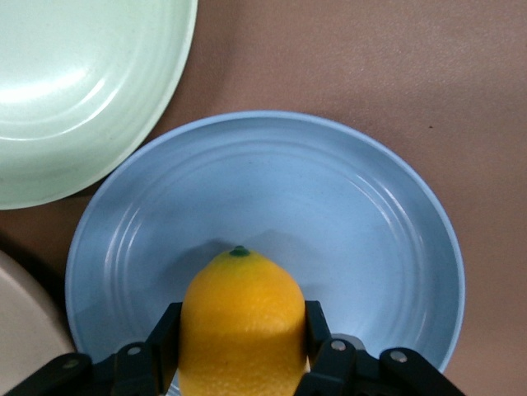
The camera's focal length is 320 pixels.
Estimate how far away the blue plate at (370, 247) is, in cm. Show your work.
Actual size: about 17.9 cm
Edges: (75, 233), (458, 243)
Apparent size = sqrt((458 - 75)^2 + (243 - 233)^2) = 383 px
Distance from the camera = focal length * actual size / apparent size = 320 * 17.9 / 383 = 15.0 cm
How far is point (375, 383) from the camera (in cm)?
10.2
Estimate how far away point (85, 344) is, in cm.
16.1
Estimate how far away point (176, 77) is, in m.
0.130
